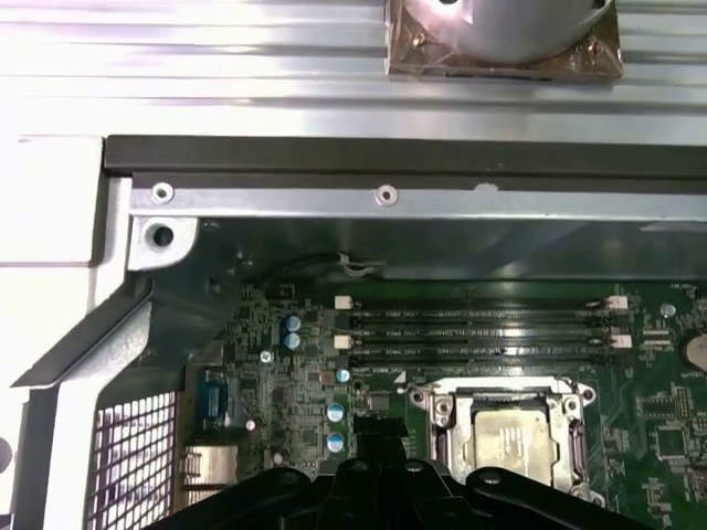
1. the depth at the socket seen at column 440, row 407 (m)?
0.235 meters
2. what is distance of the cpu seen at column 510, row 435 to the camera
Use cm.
23.0 centimeters
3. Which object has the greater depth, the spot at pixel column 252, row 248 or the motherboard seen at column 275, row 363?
The motherboard seen at column 275, row 363
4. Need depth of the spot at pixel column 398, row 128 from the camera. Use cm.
28.8 centimeters
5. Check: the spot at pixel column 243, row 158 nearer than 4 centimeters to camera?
No
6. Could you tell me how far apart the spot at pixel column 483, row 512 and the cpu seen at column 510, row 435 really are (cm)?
13.9 centimeters
